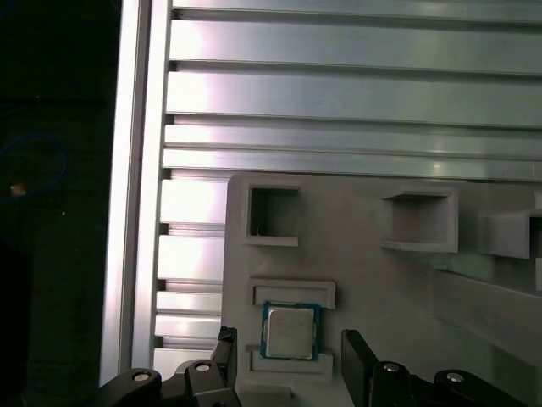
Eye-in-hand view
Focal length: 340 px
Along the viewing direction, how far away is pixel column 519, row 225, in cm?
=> Approx. 19.8 centimetres.
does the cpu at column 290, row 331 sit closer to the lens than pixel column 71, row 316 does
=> Yes.
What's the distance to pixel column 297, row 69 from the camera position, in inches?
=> Approx. 9.7 inches.
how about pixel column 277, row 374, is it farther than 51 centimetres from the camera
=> No.
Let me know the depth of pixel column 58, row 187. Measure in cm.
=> Approx. 110.1 centimetres.
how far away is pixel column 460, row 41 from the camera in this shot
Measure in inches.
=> Approx. 9.8 inches.
